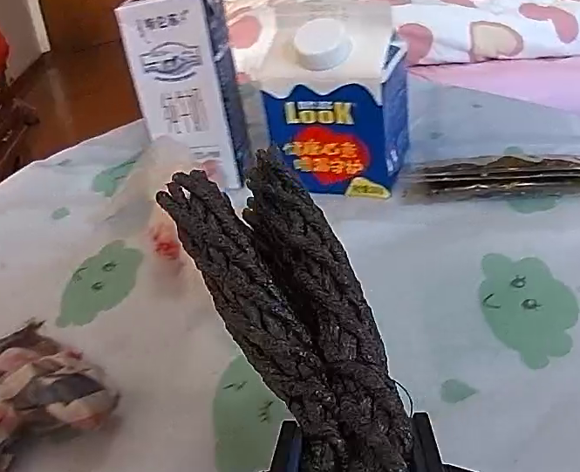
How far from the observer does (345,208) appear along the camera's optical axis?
30.7 centimetres

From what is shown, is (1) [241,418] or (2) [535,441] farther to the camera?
(1) [241,418]

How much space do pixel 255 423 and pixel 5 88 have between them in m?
2.258

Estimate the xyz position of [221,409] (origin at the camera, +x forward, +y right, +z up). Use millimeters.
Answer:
(206, -28, -68)

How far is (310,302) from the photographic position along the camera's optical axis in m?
0.123

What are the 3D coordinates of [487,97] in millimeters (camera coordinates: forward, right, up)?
(395, 152, 112)

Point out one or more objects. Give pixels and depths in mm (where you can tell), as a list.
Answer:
- dark flat packet (506,179): 288 mm
- black foam net sleeve (309,339)
- bed (575,23): 893 mm
- crumpled printed wrapper (15,400): 189 mm
- blue Look carton (336,119): 300 mm
- white milk carton (180,82): 311 mm

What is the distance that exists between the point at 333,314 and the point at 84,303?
20.0cm

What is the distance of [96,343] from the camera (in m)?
0.250

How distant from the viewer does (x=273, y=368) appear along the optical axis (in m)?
0.114

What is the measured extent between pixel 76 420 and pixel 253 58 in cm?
77.6

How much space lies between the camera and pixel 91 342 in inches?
9.85

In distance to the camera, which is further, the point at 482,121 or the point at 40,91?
the point at 40,91

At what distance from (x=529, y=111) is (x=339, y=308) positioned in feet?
1.058

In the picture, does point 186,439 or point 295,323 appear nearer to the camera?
point 295,323

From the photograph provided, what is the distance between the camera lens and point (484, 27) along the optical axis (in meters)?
0.882

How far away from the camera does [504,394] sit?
0.615 feet

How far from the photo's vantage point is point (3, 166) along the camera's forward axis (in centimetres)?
187.4
